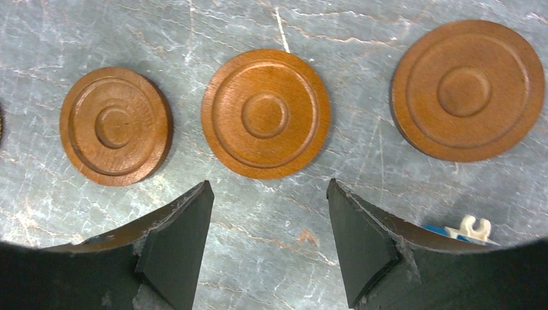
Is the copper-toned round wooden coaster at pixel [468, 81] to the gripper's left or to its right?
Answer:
Confirmed: right.
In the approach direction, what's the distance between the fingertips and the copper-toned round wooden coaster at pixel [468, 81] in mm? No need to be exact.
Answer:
Close to 102 millimeters.
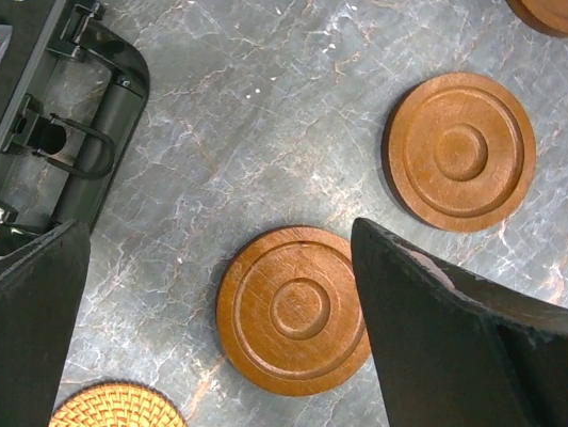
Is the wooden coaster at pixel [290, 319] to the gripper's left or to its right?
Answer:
Confirmed: right.
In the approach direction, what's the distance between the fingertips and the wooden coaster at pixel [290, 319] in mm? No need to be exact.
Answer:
Close to 36 millimeters.
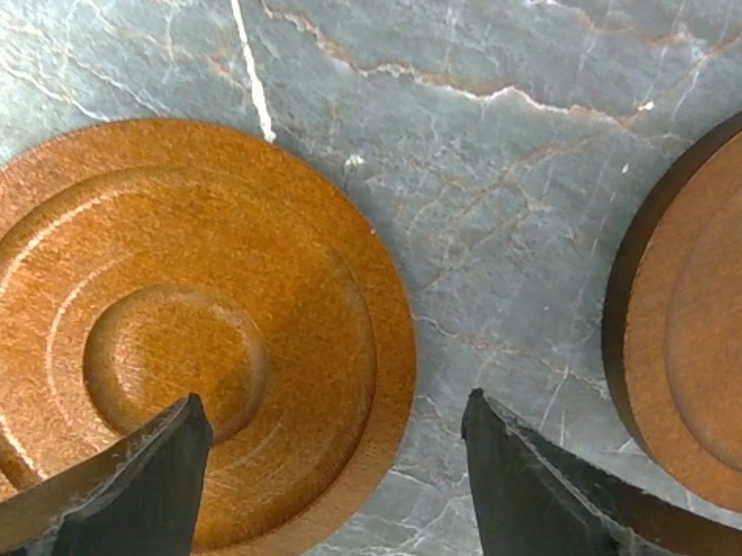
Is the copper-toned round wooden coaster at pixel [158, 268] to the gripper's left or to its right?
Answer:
Confirmed: left.
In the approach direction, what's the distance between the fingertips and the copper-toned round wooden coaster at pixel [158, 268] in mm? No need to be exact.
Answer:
Close to 22 millimeters.
